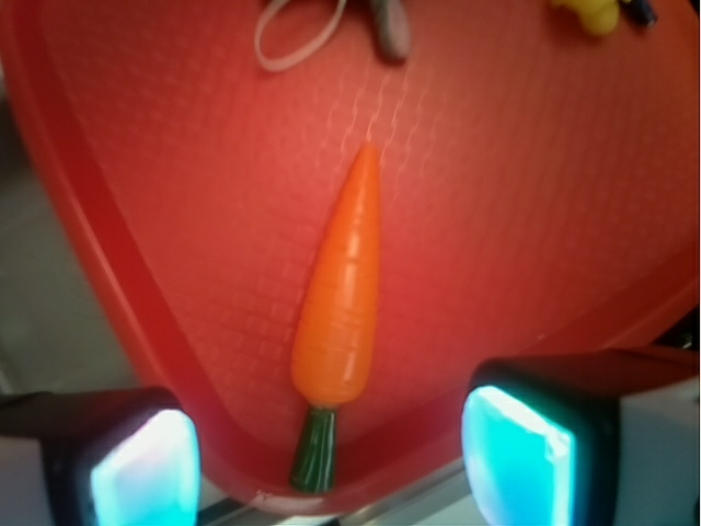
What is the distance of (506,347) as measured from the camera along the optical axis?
0.15m

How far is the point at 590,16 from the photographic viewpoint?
13.5cm

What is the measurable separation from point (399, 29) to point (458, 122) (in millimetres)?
43

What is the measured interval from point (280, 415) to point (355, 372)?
0.04 meters

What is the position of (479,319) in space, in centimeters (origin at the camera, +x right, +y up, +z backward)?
(6.2, -2.2, -15.3)

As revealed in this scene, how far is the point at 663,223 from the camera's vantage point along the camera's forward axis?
15.0 cm

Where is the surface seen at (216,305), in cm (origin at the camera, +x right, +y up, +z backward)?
(-5.0, -1.6, -15.3)

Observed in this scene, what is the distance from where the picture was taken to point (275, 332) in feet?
0.50

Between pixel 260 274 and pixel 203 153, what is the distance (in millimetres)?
56

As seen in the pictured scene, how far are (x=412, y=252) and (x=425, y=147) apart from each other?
0.144 ft

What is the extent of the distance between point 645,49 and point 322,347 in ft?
0.64

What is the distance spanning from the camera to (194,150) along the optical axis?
15.0cm

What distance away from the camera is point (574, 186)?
14.9cm

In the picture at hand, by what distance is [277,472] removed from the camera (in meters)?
0.14

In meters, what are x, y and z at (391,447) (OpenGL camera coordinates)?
(0.023, -0.071, -0.141)

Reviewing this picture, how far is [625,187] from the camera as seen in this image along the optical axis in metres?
0.15

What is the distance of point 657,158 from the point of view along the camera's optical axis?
14.8 cm

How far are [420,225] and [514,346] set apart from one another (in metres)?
0.07
